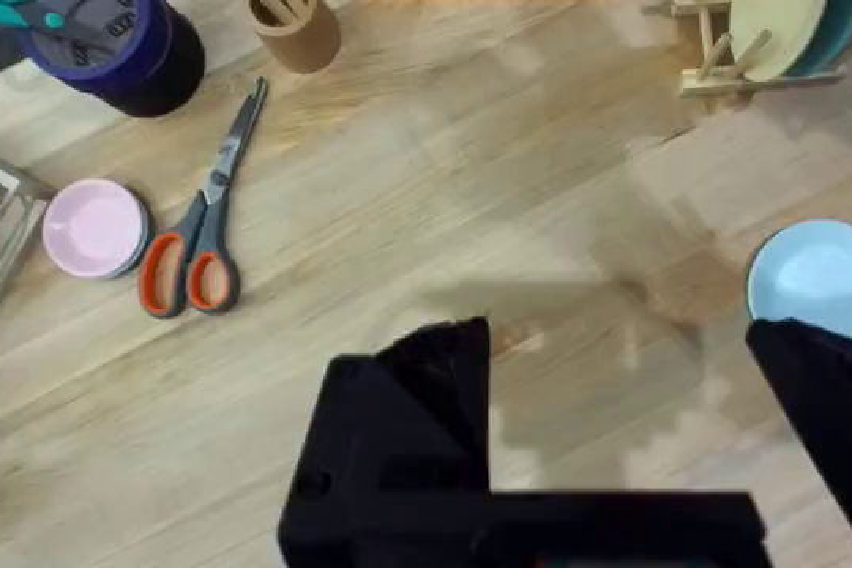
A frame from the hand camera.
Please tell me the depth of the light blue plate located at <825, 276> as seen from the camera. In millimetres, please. 441 millimeters
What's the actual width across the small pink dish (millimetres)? 83 millimeters
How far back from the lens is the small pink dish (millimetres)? 465 millimeters
